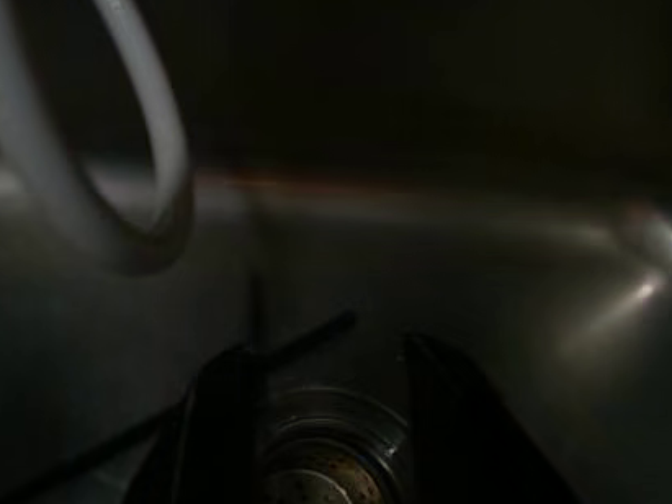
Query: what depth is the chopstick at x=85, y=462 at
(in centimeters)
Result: The chopstick at x=85, y=462 is at a depth of 23.3 centimeters.
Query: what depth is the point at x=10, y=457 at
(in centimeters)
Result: The point at x=10, y=457 is at a depth of 22.7 centimeters.
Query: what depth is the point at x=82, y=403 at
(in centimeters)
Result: The point at x=82, y=403 is at a depth of 24.5 centimeters.
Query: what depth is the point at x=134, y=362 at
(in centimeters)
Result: The point at x=134, y=362 is at a depth of 26.1 centimeters.
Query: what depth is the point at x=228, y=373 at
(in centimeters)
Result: The point at x=228, y=373 is at a depth of 8.7 centimeters.
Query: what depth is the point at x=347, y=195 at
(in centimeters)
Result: The point at x=347, y=195 is at a depth of 32.0 centimeters.
